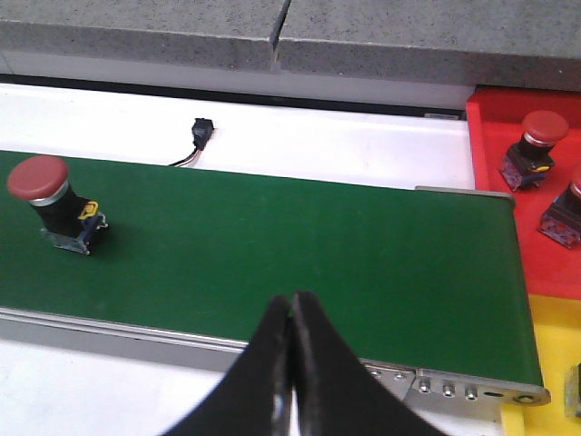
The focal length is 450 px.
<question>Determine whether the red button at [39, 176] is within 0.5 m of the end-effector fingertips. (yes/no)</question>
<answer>yes</answer>
